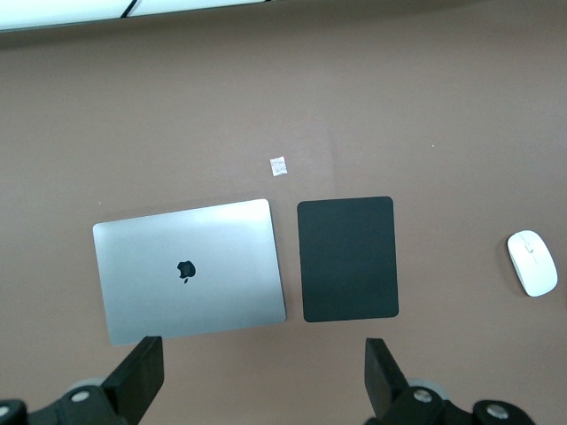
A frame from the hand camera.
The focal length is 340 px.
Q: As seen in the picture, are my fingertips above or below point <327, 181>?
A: below
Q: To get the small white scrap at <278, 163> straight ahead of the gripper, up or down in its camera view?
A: up
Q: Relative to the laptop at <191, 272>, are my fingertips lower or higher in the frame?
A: lower
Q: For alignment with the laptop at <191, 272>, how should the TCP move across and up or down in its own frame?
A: left 14.9 centimeters, down 6.8 centimeters
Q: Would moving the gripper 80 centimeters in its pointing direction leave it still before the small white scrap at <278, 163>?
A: no
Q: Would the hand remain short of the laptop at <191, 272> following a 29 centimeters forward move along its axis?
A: yes
